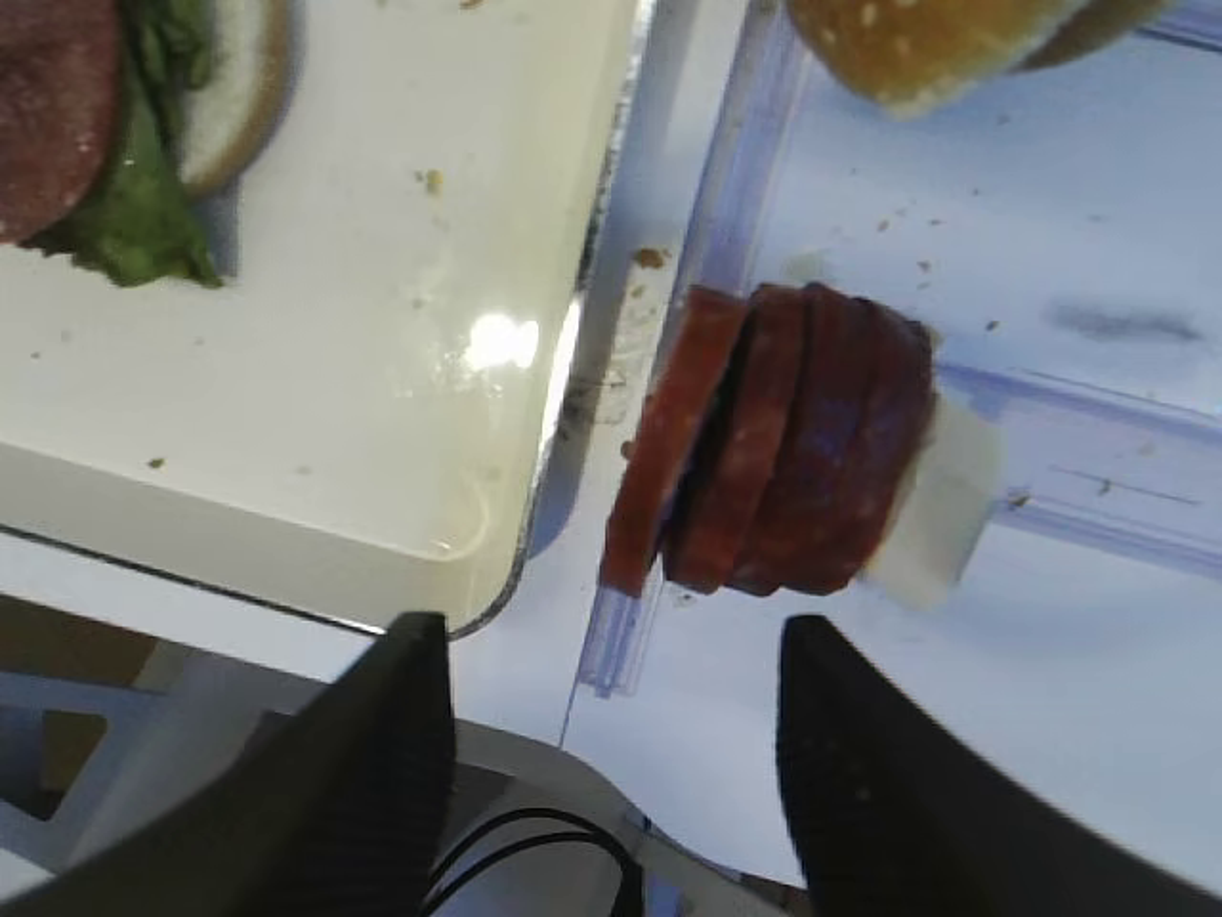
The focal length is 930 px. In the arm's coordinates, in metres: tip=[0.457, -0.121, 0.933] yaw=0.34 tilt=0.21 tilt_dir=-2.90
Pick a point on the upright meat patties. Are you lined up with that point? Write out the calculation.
Upright meat patties: at (783, 447)
Going straight down, the gripper lands at: (673, 516)
Error right in the picture ≈ 0.018 m
Error up in the picture ≈ 0.013 m
Picture right, in the arm's axes = (cos(yaw), sin(yaw)) = (cos(0.34), sin(0.34)) = (0.943, 0.333)
Picture up, in the arm's axes = (-sin(yaw), cos(yaw)) = (-0.333, 0.943)
Move = error right × picture right + error up × picture up = 0.018 × (0.943, 0.333) + 0.013 × (-0.333, 0.943) = (0.013, 0.018) m
Goal = tip + move = (0.457, -0.121) + (0.013, 0.018) = (0.470, -0.103) m
Length of the move = √(0.013² + 0.018²) = 0.022 m
Lined up (within 0.02 m)? 0.022 ≥ 0.02, so no
